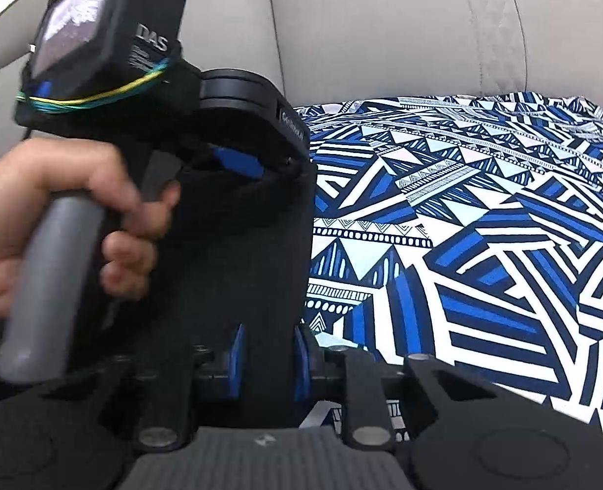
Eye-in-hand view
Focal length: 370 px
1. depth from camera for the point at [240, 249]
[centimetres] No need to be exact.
21 cm
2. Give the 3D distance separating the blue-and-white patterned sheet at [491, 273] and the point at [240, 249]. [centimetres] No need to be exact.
14 cm
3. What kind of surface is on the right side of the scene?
It is a surface covered with fabric in a blue, black and white geometric pattern.
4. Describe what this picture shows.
A hand holds a black and grey handheld device in front of a dark, flat-looking object, beside a boldly patterned sheet with a padded grey backrest behind it.
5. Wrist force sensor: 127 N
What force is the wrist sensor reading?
The wrist force sensor reads 127 N.
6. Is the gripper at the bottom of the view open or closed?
The gripper is open, with a gap between its fingers.
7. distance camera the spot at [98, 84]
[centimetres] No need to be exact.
11 cm
